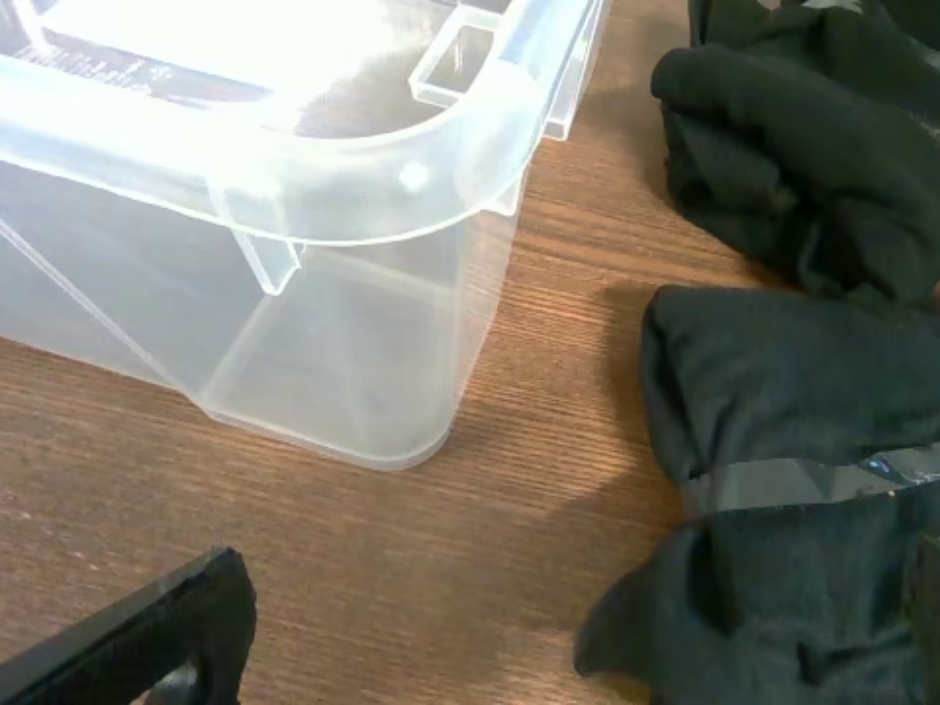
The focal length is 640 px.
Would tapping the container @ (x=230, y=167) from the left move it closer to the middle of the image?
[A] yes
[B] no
[A] yes
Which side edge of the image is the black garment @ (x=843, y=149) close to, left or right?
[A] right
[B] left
[A] right
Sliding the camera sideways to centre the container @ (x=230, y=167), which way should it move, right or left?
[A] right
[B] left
[B] left
